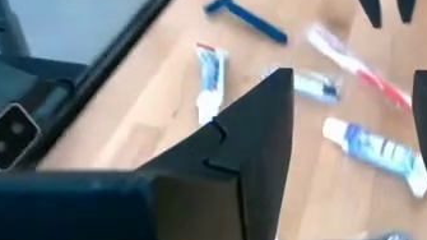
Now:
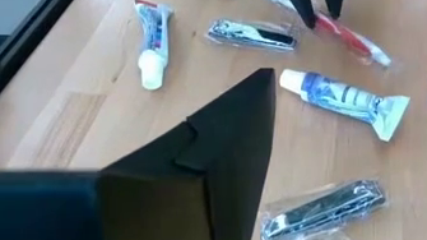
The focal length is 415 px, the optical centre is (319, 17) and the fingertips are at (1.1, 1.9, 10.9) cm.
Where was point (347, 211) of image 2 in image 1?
out of view
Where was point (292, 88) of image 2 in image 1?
[334, 138]
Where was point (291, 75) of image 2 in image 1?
[334, 125]
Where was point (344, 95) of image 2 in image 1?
[383, 148]
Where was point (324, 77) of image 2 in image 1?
[364, 129]
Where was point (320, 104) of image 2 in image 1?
[360, 155]
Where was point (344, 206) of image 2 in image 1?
out of view
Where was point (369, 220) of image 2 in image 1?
out of view
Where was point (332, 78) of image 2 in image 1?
[371, 131]
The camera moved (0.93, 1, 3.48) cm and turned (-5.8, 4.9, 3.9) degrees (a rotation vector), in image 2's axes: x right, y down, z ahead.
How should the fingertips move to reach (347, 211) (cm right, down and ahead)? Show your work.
Match in image 1: out of view, so can't triangulate
Estimated depth ≈ 26.1 cm
Right of the camera = (x - centre x) · depth / focal length = (347 - 319) · 26.1 / 415 = 1.8 cm
Down from the camera = (y - centre y) · depth / focal length = (211 - 17) · 26.1 / 415 = 12.2 cm
From the fingertips = (right, down, depth) - fingertips = (1.8, 12.2, 26.1) - (1.1, 1.9, 10.9) = (0.7, 10.3, 15.2) cm
If I closed now, would that point be between the fingertips? no
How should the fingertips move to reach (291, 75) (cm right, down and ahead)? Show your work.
Match in image 1: (334, 125)
Lens distortion: small, but there's too little parallax to triangulate reliably
Estimated depth ≈ 32.5 cm
Right of the camera = (x - centre x) · depth / focal length = (291 - 319) · 32.5 / 415 = -2.2 cm
Down from the camera = (y - centre y) · depth / focal length = (75 - 17) · 32.5 / 415 = 4.5 cm
From the fingertips = (right, down, depth) - fingertips = (-2.2, 4.5, 32.5) - (1.1, 1.9, 10.9) = (-3.3, 2.6, 21.6) cm
If I closed now, would that point be between the fingertips? no
